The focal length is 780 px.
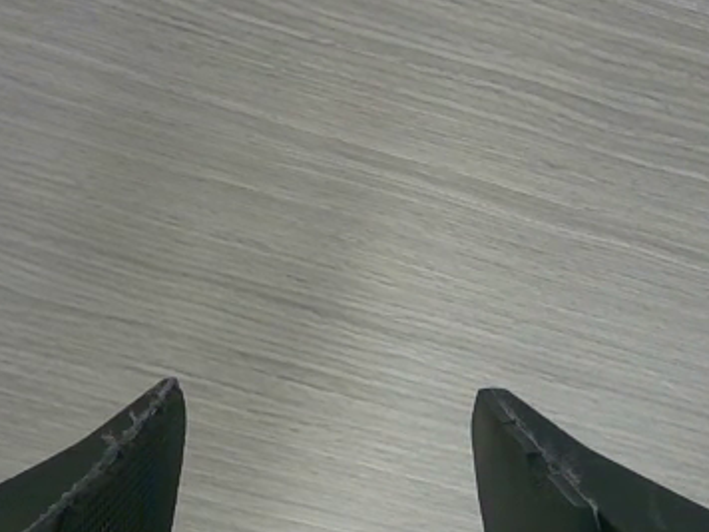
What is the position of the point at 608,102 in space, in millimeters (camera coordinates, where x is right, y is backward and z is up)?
(106, -331, 68)

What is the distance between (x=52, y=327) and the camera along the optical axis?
0.317 meters

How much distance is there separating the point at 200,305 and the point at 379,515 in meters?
0.115

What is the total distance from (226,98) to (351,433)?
0.147 metres

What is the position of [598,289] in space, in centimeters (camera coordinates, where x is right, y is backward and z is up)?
(10.3, -33.0, -1.0)

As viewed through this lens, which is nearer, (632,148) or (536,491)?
(536,491)

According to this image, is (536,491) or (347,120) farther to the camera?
(347,120)

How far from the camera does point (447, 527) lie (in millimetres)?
326

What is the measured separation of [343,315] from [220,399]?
2.42 inches

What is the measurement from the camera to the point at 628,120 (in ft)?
1.088

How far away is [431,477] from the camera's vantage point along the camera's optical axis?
325 millimetres

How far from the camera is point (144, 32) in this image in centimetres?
32.0

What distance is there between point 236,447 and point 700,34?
0.261 m

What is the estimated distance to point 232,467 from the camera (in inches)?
12.62

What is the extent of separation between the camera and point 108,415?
12.51 inches

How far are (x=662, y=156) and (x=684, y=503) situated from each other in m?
0.270

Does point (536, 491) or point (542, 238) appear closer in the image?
point (536, 491)

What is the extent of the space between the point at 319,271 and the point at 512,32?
127mm

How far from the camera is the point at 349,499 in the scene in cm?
32.3

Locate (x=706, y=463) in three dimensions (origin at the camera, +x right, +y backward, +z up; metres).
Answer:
(0.152, -0.332, -0.085)

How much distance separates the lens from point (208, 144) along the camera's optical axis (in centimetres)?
32.1
